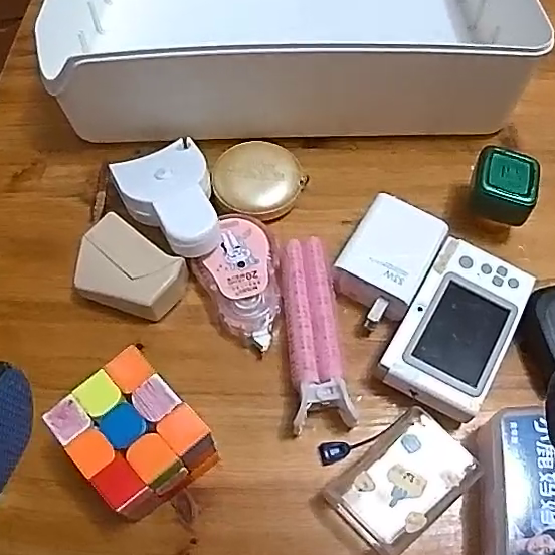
<question>How distant is the beige case at (125, 267) from the pink roller clip at (313, 323) (inches)? Round it. Format: JSON</question>
<answer>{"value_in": 4}</answer>
<question>How distant is the pink correction tape at (240, 288) from the round gold compact at (260, 177) (inches)? Round it. Format: JSON</question>
<answer>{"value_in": 3}</answer>
<question>How distant is the empty white bin at (293, 81) from the colourful puzzle cube at (130, 438) (inches)? Round it. Format: JSON</question>
<answer>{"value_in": 8}</answer>
<question>Find the distance between the pink roller clip and the camera. Measure in inches. Round it. Format: JSON</question>
<answer>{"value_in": 12}</answer>
<question>Edge to edge, how wide is the round gold compact (inches)? Round it. Format: JSON</question>
<answer>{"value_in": 2}</answer>
